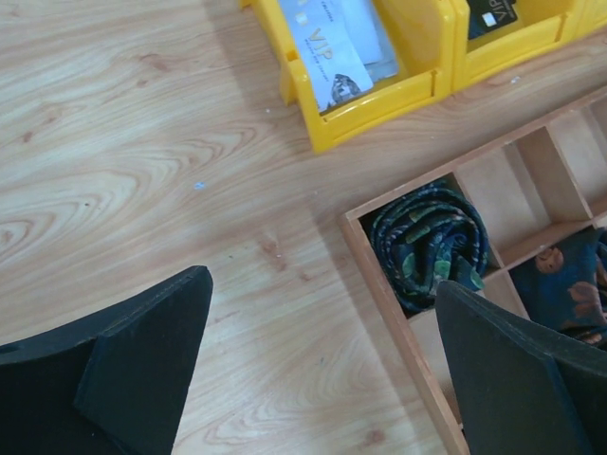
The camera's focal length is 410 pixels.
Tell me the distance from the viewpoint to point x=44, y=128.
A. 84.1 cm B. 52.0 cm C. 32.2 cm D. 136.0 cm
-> C
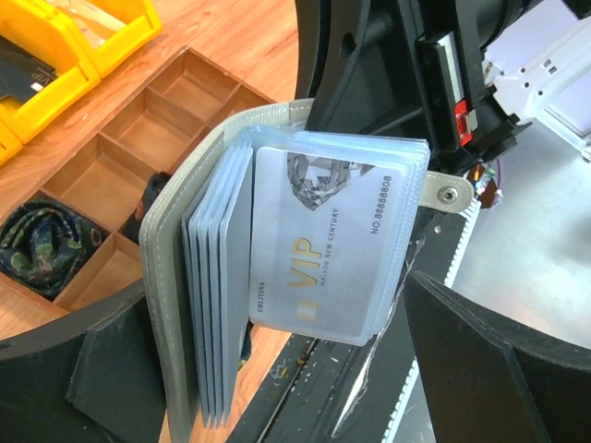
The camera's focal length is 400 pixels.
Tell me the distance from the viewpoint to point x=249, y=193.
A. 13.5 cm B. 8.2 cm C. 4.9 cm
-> A
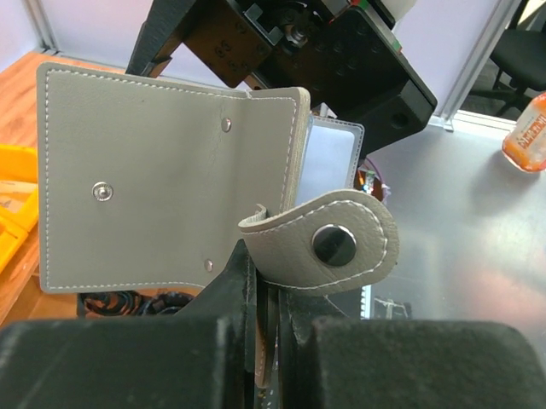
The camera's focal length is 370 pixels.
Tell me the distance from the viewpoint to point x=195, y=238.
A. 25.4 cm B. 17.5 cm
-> B
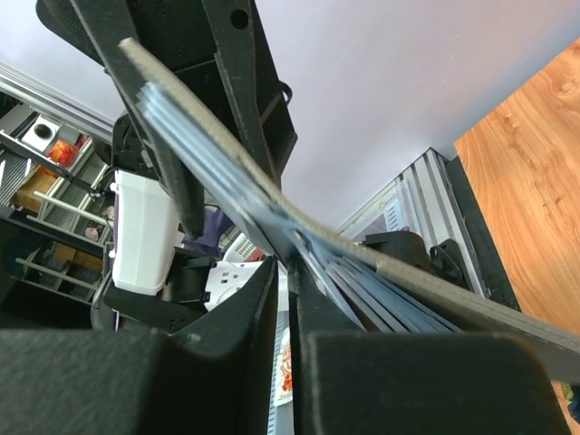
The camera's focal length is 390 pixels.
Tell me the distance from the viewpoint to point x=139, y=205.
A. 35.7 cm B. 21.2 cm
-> A
